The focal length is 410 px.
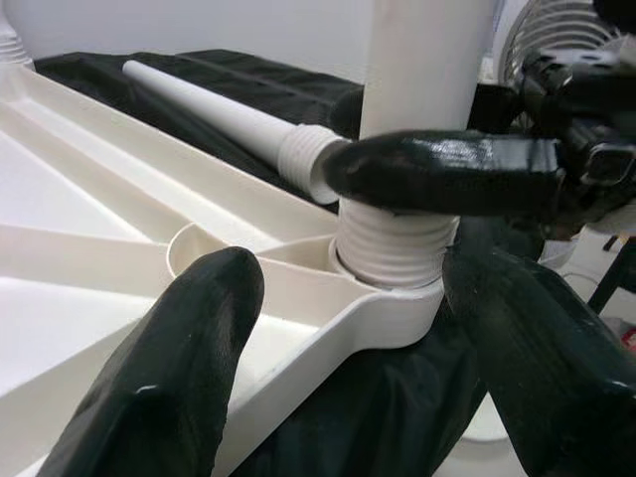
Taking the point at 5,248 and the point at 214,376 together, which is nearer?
the point at 214,376

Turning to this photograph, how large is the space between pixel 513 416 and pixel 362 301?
0.292ft

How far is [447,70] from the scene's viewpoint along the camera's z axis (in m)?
0.12

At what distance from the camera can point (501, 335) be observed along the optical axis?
0.07m

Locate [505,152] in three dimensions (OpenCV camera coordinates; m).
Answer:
(0.050, -0.023, 0.111)

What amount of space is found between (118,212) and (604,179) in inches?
9.06

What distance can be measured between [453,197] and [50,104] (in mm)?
354

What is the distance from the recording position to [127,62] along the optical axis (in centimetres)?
43.7

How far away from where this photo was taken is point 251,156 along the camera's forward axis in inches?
11.67

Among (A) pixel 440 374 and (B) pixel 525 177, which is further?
(A) pixel 440 374

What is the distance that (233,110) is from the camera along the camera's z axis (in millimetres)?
317

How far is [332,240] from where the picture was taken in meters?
0.18

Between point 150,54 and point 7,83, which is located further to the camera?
point 150,54

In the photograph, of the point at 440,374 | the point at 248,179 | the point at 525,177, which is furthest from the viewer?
the point at 248,179

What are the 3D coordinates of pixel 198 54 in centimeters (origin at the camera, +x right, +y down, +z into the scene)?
(-17.2, -25.0, 55.0)

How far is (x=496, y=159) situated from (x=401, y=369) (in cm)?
10.0

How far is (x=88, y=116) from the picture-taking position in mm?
298

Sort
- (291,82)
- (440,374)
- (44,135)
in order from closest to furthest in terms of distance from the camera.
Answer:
(440,374) < (44,135) < (291,82)

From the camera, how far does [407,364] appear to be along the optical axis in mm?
174

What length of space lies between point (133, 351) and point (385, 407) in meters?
0.12

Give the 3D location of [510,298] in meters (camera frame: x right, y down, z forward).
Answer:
(0.034, 0.011, 0.073)

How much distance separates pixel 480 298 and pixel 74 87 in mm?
431

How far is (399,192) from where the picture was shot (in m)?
0.12
